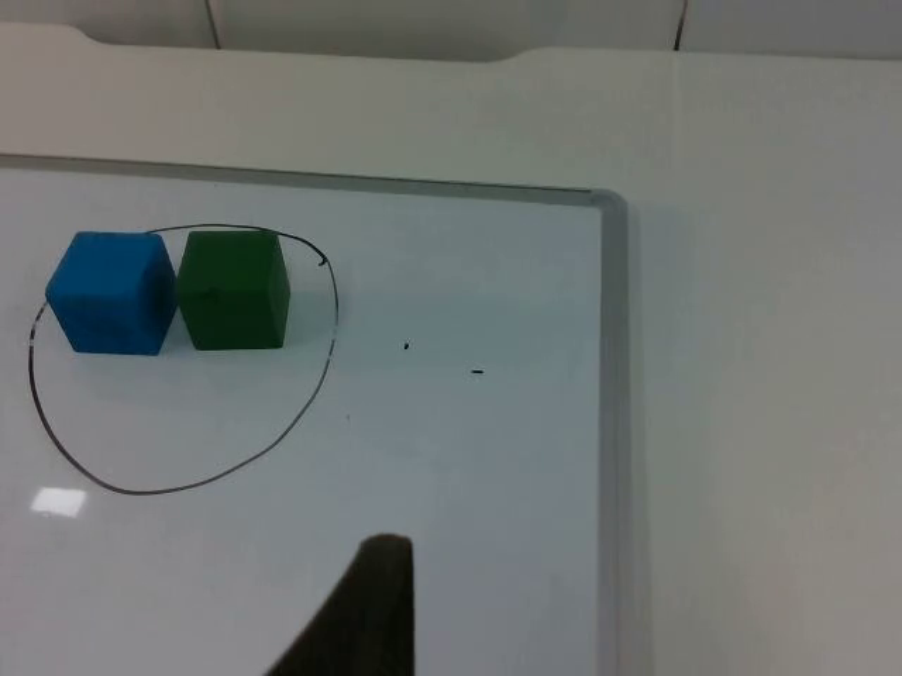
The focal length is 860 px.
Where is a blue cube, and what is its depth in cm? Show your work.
Location: (110, 289)
Opposite edges: (111, 233), (111, 352)
Apparent size = 352 - 233 = 119 px
True size ~ 6.7 cm
Depth = focal length * true size / apparent size = 860 * 6.7 / 119 = 48.4 cm
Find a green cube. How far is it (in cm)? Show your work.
Location: (233, 289)
Opposite edges: (233, 231), (233, 348)
Apparent size = 348 - 231 = 117 px
True size ~ 6.5 cm
Depth = focal length * true size / apparent size = 860 * 6.5 / 117 = 47.8 cm
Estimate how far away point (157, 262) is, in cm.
47.8
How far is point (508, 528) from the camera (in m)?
0.41
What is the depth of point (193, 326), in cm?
47.3
